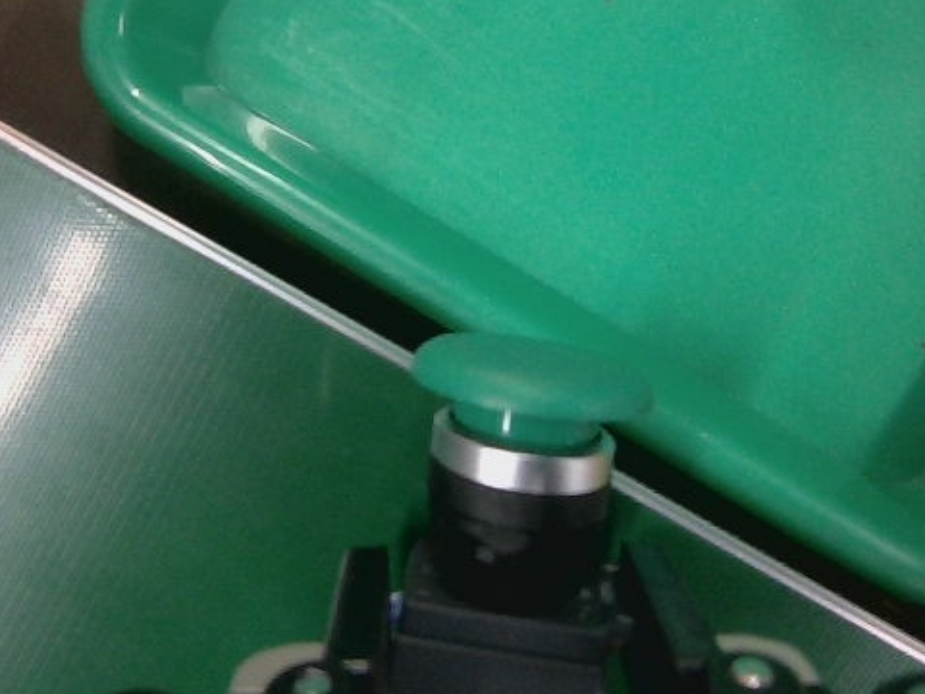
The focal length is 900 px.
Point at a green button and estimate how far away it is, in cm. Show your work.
Position in the image: (534, 396)
Endpoints: (416, 377), (643, 412)
Apparent size = √((643 − 416)² + (412 − 377)²) = 230 px
Physical size ≈ 3.7 cm
Distance from the camera = focal length × physical size ÷ apparent size = 900 × 3.7 ÷ 230 = 14.5 cm
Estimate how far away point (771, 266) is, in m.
0.222
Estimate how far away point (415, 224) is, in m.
0.217
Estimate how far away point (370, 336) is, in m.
0.162
